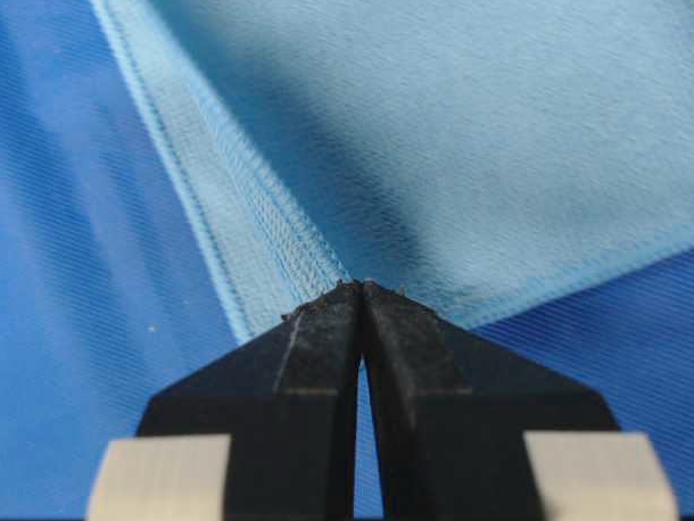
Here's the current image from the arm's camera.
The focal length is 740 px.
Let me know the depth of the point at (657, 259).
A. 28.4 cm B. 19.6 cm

B.

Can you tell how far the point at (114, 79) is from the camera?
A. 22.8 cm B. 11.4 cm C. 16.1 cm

A.

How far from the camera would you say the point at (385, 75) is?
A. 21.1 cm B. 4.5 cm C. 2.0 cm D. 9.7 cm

A.

